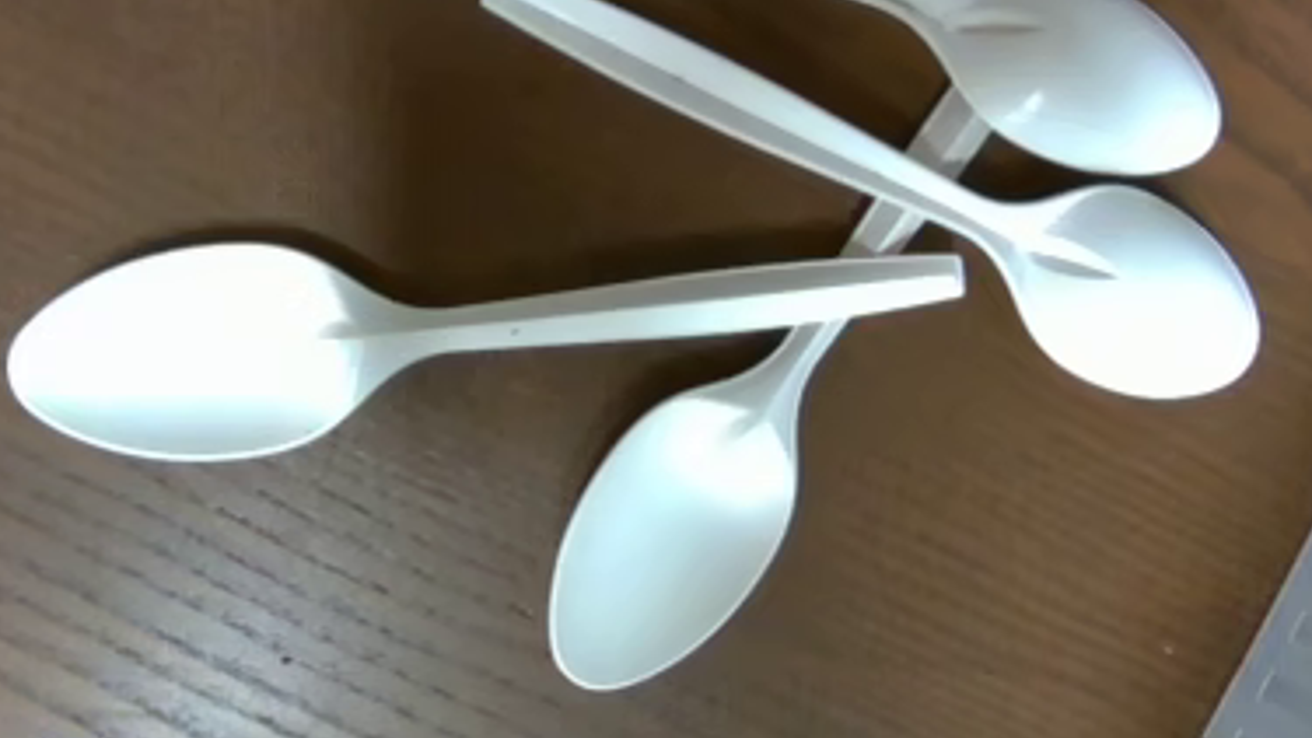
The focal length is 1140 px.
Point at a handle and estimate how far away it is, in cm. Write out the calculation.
Pixel: (760, 299)
Opposite edges: (407, 333), (960, 278)
Span in the image = √((960 - 407)² + (333 - 278)²) = 556 px
True span ≈ 10.2 cm
Depth = focal length × true span / span in the image = 1140 × 10.2 / 556 = 20.9 cm
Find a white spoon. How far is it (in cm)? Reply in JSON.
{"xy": [1079, 75], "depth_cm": 21.2}
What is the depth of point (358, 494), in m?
0.213
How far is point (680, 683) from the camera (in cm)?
22.5
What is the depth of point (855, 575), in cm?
22.7
